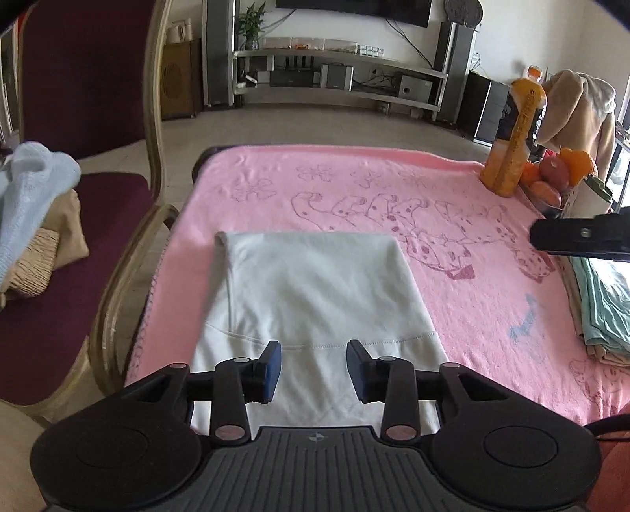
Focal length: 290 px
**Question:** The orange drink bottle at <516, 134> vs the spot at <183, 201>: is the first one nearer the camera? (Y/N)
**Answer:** Y

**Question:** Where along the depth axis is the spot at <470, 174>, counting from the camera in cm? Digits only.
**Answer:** 54.9

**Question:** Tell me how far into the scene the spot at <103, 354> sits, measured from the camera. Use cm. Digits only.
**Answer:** 21.8

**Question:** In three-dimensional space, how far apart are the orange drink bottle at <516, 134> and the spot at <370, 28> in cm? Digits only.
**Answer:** 202.5

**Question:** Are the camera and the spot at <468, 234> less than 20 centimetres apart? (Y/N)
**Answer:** N

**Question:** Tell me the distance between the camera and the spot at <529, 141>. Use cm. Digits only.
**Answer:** 41.0

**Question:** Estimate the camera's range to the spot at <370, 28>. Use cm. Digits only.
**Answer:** 161.1

